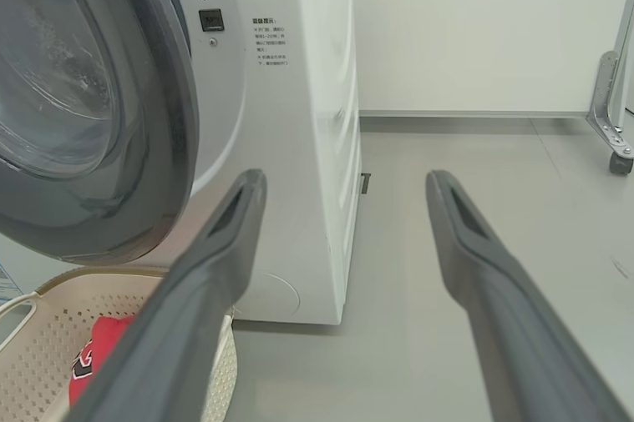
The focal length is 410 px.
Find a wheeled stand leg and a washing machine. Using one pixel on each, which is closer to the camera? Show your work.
Wheeled stand leg: pixel (621, 163), depth: about 85.3 cm
Washing machine: pixel (119, 62), depth: about 30.5 cm
Depths: 30.5 < 85.3
Closer to the camera: washing machine
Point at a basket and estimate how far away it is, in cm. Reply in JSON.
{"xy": [5, 396], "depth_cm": 45.9}
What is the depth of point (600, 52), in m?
0.897
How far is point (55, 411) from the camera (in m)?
0.514
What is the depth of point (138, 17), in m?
0.274
